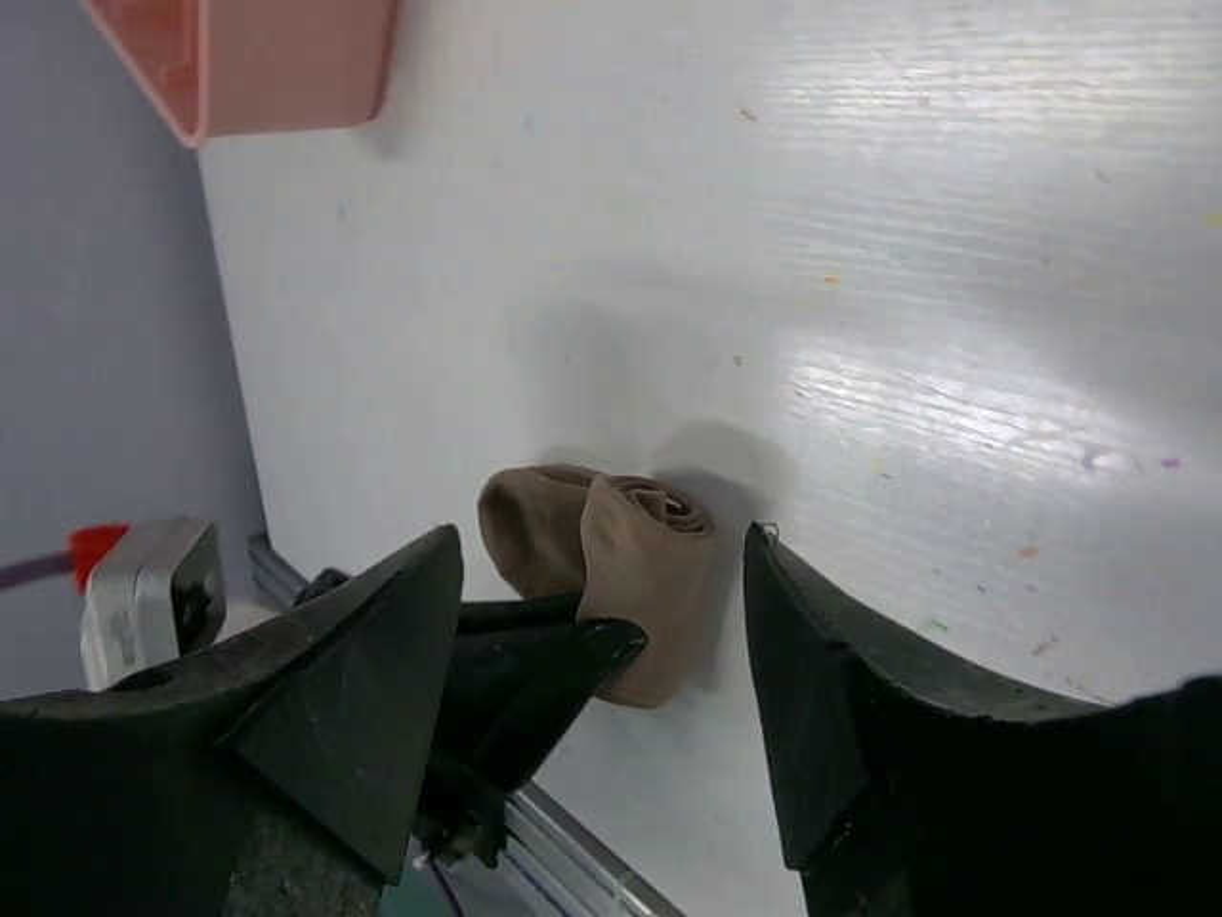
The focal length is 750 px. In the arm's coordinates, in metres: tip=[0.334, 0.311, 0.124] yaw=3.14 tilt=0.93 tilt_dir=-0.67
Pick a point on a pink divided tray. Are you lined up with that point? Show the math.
Pink divided tray: at (226, 67)
Spot straight below the gripper: (884, 426)
Error right in the picture ≈ -0.245 m
Error up in the picture ≈ 0.111 m
Picture right, in the arm's axes = (cos(yaw), sin(yaw)) = (cos(3.14), sin(3.14)) = (-1.000, 0.002)
Picture up, in the arm's axes = (-sin(yaw), cos(yaw)) = (-0.002, -1.000)
Move = error right × picture right + error up × picture up = -0.245 × (-1.000, 0.002) + 0.111 × (-0.002, -1.000) = (0.245, -0.111) m
Goal = tip + move = (0.334, 0.311) + (0.245, -0.111) = (0.579, 0.200) m
Length of the move = √(0.245² + (-0.111)²) = 0.269 m
Lined up (within 0.02 m)? 0.269 ≥ 0.02, so no
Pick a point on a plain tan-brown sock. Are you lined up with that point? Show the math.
Plain tan-brown sock: at (562, 526)
Spot straight below the gripper: (884, 426)
Error right in the picture ≈ -0.124 m
Error up in the picture ≈ -0.068 m
Picture right, in the arm's axes = (cos(yaw), sin(yaw)) = (cos(3.14), sin(3.14)) = (-1.000, 0.002)
Picture up, in the arm's axes = (-sin(yaw), cos(yaw)) = (-0.002, -1.000)
Move = error right × picture right + error up × picture up = -0.124 × (-1.000, 0.002) + (-0.068) × (-0.002, -1.000) = (0.124, 0.068) m
Goal = tip + move = (0.334, 0.311) + (0.124, 0.068) = (0.458, 0.379) m
Length of the move = √(0.124² + 0.068²) = 0.141 m
Lined up (within 0.02 m)? 0.141 ≥ 0.02, so no
